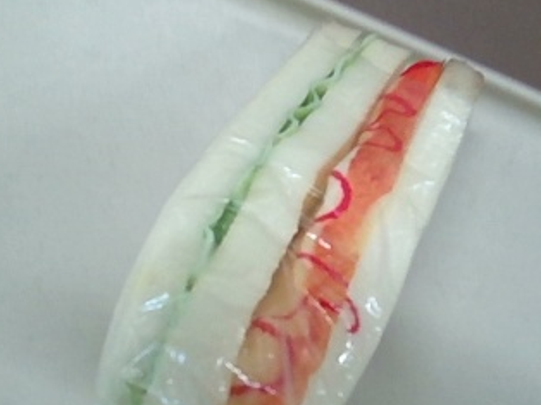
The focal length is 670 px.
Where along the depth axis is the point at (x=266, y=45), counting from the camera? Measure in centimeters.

21.9 cm, roughly.

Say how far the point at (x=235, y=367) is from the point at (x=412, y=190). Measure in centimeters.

Straight line: 5.2 cm.

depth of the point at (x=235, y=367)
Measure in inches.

It's 4.6 in away.

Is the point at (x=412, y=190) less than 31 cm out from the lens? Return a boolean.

True

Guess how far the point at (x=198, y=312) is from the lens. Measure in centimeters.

11.9 cm, roughly.

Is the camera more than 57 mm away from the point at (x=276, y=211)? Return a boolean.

True

